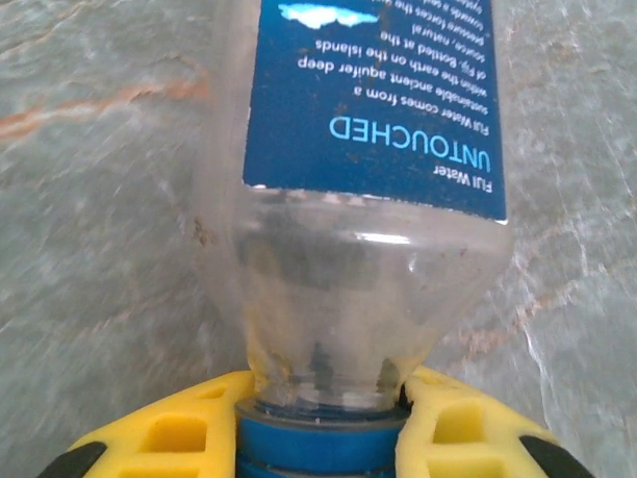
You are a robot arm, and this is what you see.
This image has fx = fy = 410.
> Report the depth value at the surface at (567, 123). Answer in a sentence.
Measured from the camera, the surface at (567, 123) is 5.8 in away.
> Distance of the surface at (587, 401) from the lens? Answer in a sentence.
The estimated depth of the surface at (587, 401) from the camera is 5.0 in.
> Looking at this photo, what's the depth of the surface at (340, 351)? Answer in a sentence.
In camera coordinates, the surface at (340, 351) has a depth of 2.3 in.
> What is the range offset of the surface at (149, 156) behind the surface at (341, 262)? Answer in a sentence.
The front-to-back separation from the surface at (341, 262) back to the surface at (149, 156) is 2.0 in.
